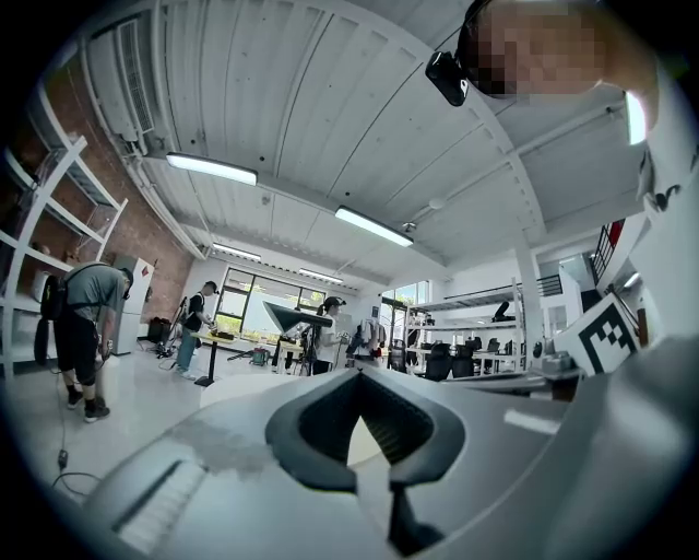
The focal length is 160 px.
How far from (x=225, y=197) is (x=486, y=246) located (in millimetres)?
4137

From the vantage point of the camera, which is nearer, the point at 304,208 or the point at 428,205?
the point at 428,205

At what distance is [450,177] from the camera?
1.360 m

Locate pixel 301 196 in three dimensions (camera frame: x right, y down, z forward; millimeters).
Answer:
(-561, -976, 1715)

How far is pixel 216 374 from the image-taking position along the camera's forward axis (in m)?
1.958

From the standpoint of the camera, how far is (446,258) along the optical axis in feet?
9.351

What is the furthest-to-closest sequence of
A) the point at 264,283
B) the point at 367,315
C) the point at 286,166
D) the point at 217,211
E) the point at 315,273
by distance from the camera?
the point at 367,315 → the point at 264,283 → the point at 315,273 → the point at 217,211 → the point at 286,166

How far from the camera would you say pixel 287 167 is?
1511 millimetres

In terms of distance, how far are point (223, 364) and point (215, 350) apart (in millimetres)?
1153

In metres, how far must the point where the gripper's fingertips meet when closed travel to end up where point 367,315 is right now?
5.365

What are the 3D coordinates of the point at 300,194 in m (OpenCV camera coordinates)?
(-0.577, -1.007, 1.717)

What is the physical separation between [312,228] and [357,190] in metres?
1.071

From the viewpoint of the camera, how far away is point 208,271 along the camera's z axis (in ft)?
11.742

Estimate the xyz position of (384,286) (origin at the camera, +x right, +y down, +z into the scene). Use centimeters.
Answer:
(87.2, 10.5, 421.3)

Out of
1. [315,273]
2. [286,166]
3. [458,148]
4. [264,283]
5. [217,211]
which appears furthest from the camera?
[264,283]

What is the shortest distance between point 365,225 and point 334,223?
723mm

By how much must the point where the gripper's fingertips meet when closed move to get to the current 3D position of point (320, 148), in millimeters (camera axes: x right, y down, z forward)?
(-296, -1307, 1175)

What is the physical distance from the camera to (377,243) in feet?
9.006

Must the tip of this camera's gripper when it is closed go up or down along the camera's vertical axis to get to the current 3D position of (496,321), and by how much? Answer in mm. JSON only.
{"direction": "down", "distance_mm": 425}

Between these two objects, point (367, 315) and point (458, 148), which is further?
point (367, 315)

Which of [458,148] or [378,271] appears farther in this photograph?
[378,271]

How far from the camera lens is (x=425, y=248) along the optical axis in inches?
103.00

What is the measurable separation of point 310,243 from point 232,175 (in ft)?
6.146

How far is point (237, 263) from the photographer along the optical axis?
13.219 ft

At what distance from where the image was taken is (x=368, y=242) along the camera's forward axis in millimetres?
2759

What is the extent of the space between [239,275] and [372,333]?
4.450m

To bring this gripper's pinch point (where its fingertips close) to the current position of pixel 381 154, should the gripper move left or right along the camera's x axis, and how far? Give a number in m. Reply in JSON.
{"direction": "right", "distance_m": 0.273}
